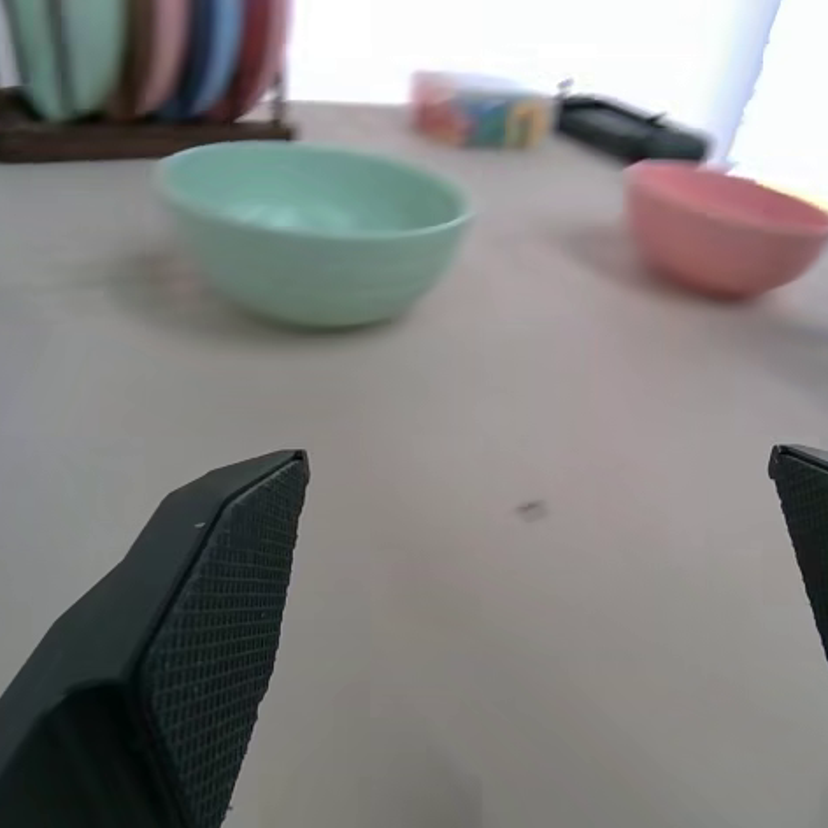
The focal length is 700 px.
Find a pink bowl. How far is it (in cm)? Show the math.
Position in the image: (721, 234)
Opposite edges: (629, 210), (813, 261)
Size in pixels = √((813 - 629)² + (261 - 210)²) = 191 px
Real size ≈ 11.0 cm
Depth = focal length × real size / size in pixels = 700 × 11.0 / 191 = 40.3 cm
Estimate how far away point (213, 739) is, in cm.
6.8
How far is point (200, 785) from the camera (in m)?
0.065
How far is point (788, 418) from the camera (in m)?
0.317
